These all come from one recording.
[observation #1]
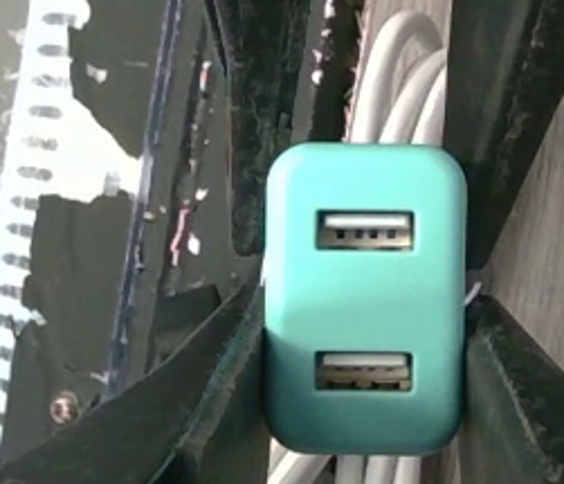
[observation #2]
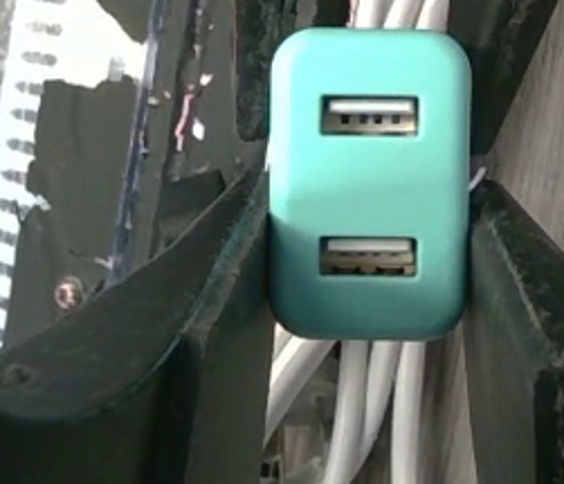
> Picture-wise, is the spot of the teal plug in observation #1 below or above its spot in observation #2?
Below
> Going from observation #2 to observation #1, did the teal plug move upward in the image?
No
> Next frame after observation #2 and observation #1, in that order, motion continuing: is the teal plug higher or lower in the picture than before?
Lower
